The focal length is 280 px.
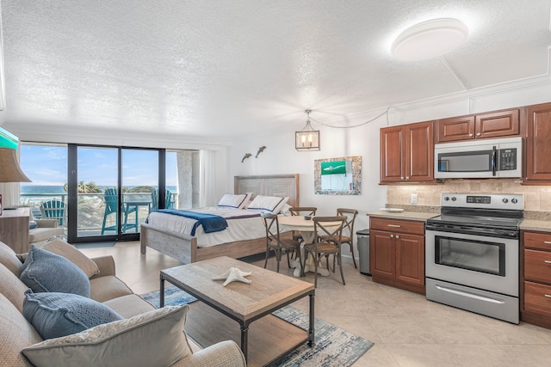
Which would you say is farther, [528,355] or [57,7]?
[528,355]

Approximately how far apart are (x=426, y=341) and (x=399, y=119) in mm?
2864

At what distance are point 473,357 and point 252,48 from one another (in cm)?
292

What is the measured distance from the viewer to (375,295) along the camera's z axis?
3201 mm

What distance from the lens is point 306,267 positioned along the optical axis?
13.0 ft

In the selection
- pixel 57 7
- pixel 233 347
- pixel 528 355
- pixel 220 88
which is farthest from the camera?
pixel 220 88

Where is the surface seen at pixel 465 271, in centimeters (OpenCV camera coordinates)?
(191, 88, 280)

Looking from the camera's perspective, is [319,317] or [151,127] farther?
[151,127]

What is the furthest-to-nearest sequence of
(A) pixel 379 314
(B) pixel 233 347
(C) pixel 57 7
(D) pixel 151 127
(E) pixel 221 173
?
1. (E) pixel 221 173
2. (D) pixel 151 127
3. (A) pixel 379 314
4. (C) pixel 57 7
5. (B) pixel 233 347

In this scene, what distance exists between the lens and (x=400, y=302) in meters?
2.99

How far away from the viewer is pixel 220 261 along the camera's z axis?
2793 mm

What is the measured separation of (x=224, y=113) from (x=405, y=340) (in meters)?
3.74

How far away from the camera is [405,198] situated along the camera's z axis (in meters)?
3.89

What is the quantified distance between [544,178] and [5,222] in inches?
211

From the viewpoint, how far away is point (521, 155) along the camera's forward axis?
2.77m

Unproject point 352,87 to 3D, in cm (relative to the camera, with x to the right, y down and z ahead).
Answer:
(88, -111, 320)

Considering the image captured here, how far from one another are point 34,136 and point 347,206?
5.79 m

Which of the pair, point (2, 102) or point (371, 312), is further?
point (2, 102)

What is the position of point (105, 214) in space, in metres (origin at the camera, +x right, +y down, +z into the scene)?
(-3.73, 0.68, 6.10)

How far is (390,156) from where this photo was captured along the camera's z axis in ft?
12.2

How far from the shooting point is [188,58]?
8.07 ft

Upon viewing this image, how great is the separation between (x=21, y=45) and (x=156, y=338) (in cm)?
259

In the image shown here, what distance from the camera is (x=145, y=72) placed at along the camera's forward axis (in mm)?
2746
